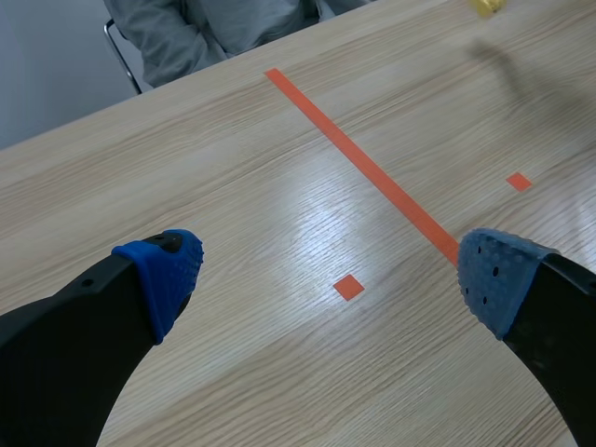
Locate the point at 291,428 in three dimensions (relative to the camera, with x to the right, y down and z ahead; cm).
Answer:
(-0.7, 14.8, 27.2)

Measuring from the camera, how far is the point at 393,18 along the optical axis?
55.4 centimetres

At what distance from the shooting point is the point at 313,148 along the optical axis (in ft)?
1.386

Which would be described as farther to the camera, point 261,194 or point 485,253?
point 261,194

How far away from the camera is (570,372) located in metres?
0.077

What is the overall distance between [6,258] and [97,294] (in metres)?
0.395

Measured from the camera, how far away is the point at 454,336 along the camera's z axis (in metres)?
0.299

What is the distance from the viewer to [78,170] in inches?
16.99

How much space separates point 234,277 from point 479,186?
265 mm

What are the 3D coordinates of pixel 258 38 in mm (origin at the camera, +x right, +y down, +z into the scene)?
(-73, -329, 622)

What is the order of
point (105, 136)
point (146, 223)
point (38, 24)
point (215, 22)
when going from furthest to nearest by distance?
point (38, 24) → point (215, 22) → point (105, 136) → point (146, 223)

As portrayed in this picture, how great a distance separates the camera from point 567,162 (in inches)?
15.18

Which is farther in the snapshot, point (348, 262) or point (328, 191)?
point (328, 191)

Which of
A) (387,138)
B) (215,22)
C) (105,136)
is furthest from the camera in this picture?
(215,22)

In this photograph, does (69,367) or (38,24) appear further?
(38,24)

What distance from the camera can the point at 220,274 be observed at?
345 millimetres

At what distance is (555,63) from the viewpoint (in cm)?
47.2

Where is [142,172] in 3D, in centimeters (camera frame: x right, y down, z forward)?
(-18.4, -6.8, 42.2)

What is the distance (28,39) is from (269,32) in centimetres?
49.3

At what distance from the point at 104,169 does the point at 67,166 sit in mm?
51

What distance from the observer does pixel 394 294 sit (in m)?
0.322

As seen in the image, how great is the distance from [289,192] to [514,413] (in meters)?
0.274

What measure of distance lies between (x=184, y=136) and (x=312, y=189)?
180 mm
